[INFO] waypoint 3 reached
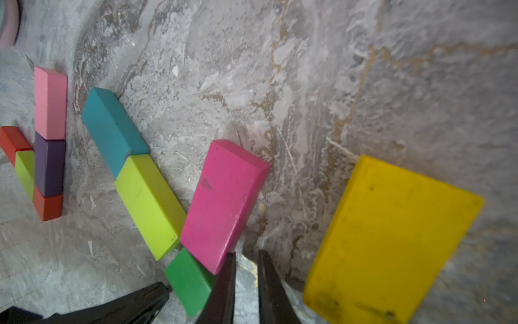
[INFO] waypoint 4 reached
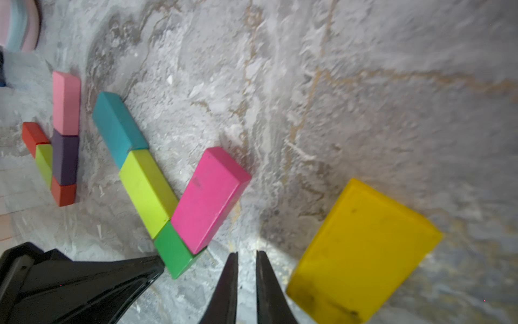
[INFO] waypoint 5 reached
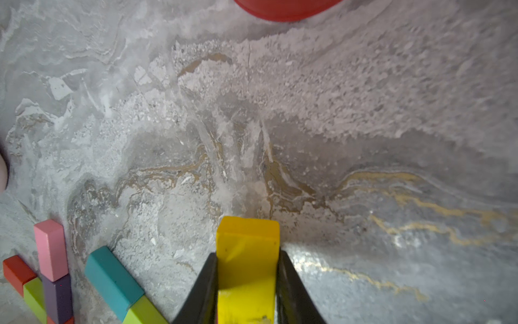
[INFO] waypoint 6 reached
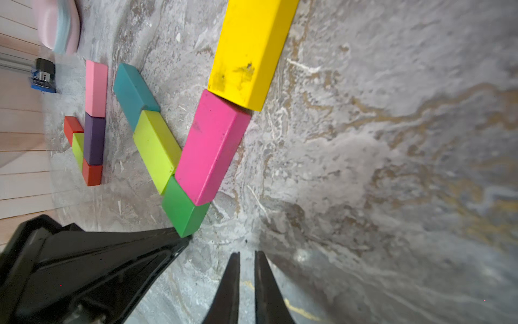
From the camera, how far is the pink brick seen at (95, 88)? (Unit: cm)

22.0 centimetres.

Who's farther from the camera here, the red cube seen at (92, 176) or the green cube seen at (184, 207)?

The red cube.

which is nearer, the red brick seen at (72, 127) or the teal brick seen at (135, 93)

The teal brick.

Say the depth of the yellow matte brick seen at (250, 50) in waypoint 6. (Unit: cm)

8.4 centimetres.

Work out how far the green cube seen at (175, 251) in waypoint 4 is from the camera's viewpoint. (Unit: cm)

12.7 centimetres.

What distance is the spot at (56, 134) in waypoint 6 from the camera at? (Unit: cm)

44.8 centimetres.

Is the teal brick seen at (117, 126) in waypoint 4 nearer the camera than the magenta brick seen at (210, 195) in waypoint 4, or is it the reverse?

The magenta brick.

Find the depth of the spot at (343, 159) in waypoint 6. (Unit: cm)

7.7 centimetres.

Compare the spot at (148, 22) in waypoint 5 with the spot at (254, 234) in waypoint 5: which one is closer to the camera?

The spot at (254, 234) in waypoint 5.

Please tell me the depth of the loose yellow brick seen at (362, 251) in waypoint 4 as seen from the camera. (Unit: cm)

7.1 centimetres.

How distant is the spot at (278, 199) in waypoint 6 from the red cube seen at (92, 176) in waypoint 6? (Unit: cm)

28.1 centimetres.

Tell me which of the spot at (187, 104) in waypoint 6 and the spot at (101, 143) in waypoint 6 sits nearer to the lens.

The spot at (187, 104) in waypoint 6.

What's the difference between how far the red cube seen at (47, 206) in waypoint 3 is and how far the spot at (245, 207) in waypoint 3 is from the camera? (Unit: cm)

11.8 centimetres.

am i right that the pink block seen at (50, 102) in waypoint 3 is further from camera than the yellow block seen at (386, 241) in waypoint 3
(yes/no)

Yes.

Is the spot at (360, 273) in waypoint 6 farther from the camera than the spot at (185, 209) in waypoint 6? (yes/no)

No.

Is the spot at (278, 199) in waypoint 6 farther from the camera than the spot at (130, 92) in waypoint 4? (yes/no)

No.

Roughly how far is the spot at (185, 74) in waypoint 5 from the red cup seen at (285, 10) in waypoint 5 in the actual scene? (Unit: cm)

6.8 centimetres.

